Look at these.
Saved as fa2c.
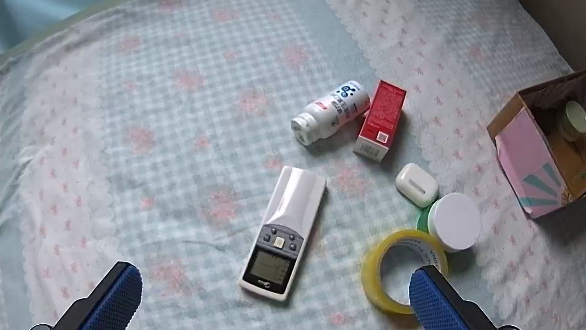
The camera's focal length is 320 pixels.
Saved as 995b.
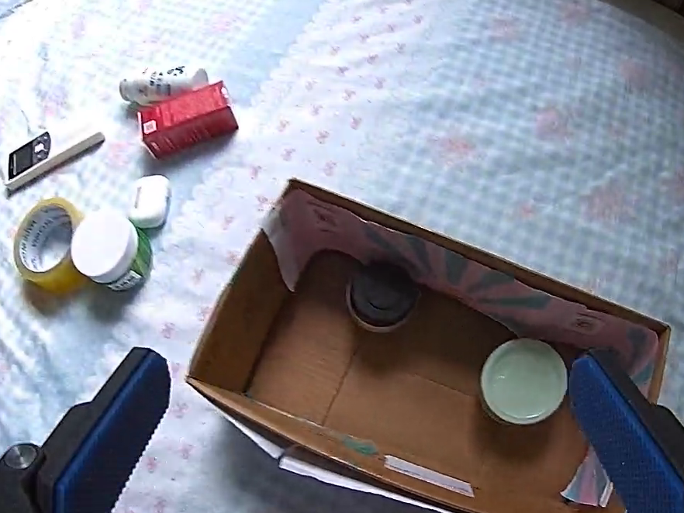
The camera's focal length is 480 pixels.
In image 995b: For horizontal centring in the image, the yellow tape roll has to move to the right.
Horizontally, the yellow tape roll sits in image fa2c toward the right.
